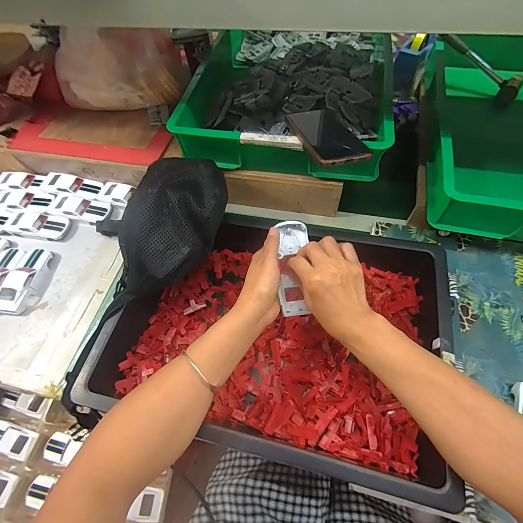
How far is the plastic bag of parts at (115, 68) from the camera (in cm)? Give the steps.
Edge pixels: (54, 69), (190, 71)
True size ~ 28.8 cm
Size in the image = sqrt((190 - 54)**2 + (71 - 69)**2) = 136 px
Focal length ~ 290 px
Depth = focal length * true size / size in the image = 290 * 28.8 / 136 = 61.4 cm
